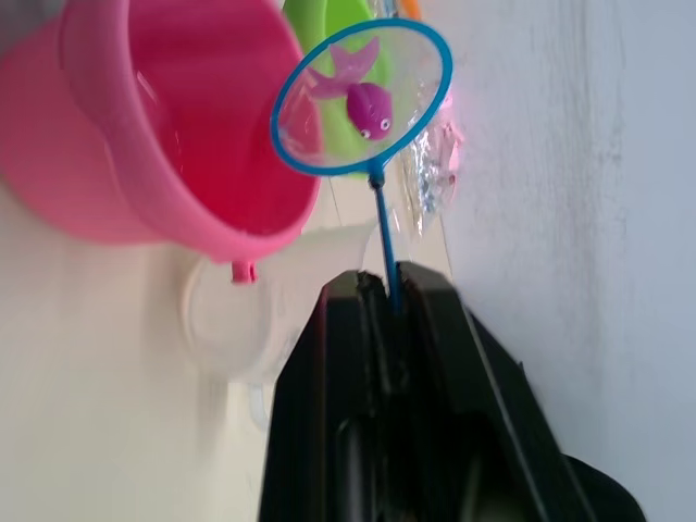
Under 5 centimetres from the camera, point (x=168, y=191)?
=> nope
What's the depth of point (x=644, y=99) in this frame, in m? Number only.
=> 0.57
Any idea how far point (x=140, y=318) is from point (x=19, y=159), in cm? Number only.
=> 9
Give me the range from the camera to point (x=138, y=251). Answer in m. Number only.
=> 0.20
